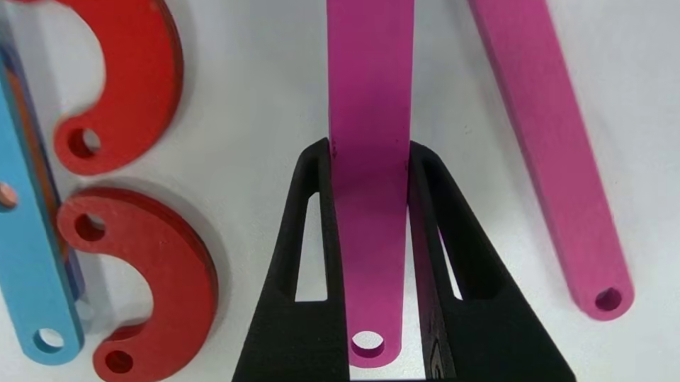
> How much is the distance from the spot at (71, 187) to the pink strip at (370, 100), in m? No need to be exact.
0.10 metres
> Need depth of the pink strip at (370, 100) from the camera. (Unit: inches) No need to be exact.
4 inches
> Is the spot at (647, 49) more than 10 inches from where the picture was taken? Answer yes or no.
no
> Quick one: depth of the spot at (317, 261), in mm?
156 millimetres
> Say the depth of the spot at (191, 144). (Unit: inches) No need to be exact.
6 inches
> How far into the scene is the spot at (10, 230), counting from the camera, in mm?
139 millimetres
